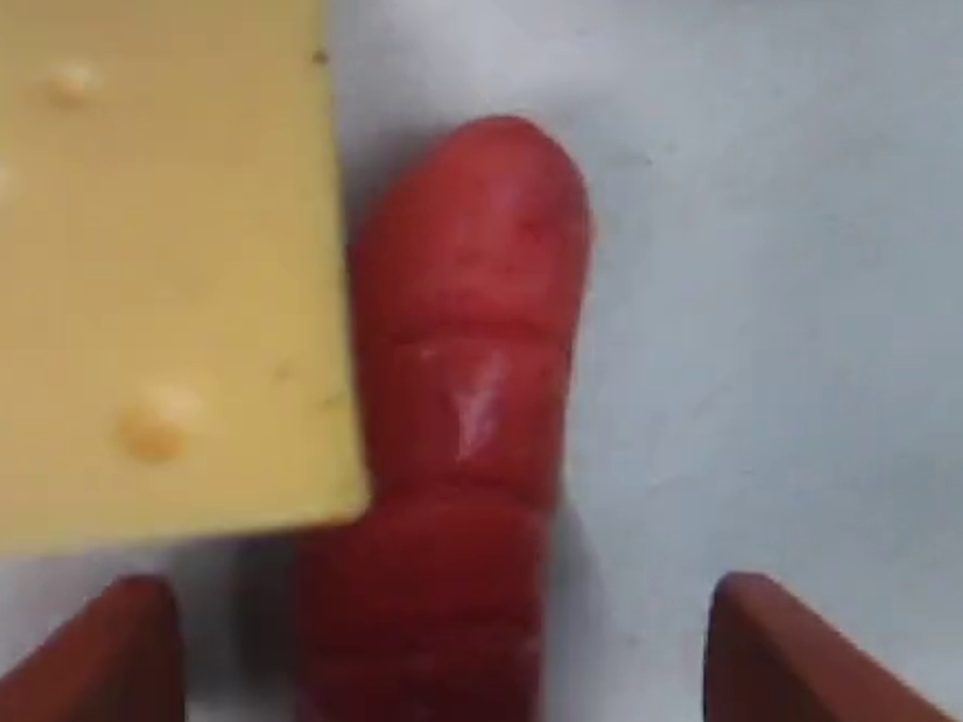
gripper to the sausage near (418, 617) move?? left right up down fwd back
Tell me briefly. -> Head 3mm to the left, 9mm up and 6mm back.
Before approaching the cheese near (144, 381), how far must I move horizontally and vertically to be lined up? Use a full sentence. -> Move 24mm to the left and 41mm up to align with the cheese.
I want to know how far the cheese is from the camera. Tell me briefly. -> About 84mm.
